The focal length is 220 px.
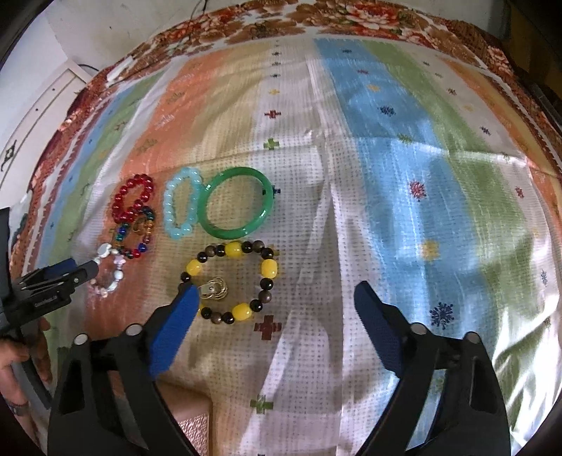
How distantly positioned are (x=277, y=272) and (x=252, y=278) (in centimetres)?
2.1

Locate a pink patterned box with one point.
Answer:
(193, 428)

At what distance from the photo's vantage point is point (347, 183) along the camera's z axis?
183 millimetres

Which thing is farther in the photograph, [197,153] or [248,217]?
[197,153]

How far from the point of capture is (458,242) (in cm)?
14.7

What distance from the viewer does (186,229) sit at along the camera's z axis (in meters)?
0.191

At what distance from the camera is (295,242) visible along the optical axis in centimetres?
17.0

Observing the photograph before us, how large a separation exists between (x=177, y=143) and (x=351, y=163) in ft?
0.713

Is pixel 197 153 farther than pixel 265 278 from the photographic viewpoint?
Yes

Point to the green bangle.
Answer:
(235, 203)

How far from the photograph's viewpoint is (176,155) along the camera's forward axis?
9.36 inches

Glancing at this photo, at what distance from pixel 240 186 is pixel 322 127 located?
0.356 ft

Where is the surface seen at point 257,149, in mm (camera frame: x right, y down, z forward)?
(-23, -83, 213)

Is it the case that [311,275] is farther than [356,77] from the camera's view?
No

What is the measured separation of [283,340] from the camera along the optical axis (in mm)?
137

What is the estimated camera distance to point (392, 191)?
17.4 centimetres

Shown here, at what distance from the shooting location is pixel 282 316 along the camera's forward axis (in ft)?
0.483

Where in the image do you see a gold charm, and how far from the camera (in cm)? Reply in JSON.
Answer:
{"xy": [214, 289], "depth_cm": 16.6}

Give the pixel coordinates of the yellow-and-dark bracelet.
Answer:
[230,282]

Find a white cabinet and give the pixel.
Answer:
(31, 126)

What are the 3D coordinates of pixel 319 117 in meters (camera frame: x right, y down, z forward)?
(0.044, -0.128, 0.220)

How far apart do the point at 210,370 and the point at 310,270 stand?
0.112 metres
